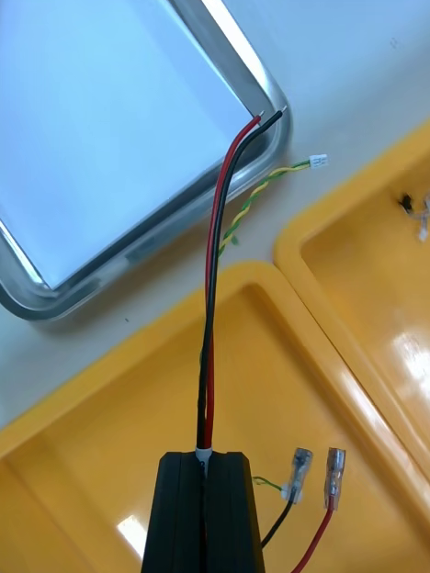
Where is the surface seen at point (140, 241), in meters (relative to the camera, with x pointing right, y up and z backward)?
(-0.060, 0.036, -0.290)

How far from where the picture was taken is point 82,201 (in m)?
0.288

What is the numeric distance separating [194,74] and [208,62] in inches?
0.54

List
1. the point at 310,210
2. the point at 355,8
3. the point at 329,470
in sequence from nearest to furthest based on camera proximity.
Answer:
the point at 310,210, the point at 355,8, the point at 329,470

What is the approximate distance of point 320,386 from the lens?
30.1cm

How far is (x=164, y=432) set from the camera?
309 mm

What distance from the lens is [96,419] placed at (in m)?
0.308

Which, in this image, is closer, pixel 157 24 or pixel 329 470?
pixel 157 24

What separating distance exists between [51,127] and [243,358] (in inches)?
9.51

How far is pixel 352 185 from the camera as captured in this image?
0.223 meters

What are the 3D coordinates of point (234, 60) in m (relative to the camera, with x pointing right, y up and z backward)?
(0.014, 0.160, -0.255)

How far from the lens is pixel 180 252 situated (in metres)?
0.294

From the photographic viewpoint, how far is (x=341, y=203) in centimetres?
22.5

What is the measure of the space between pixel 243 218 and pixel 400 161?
0.379 ft

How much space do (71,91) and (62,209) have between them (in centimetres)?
9.2

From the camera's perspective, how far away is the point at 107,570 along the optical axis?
1.065ft

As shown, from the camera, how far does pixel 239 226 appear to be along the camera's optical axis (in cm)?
29.1

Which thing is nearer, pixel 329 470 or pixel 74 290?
pixel 74 290

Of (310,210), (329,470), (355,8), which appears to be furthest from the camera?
(329,470)

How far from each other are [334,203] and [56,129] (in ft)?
0.722

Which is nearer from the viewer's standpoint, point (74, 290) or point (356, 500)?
point (74, 290)

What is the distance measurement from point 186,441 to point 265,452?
68 mm

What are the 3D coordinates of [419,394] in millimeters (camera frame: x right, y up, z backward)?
(169, -89, -302)
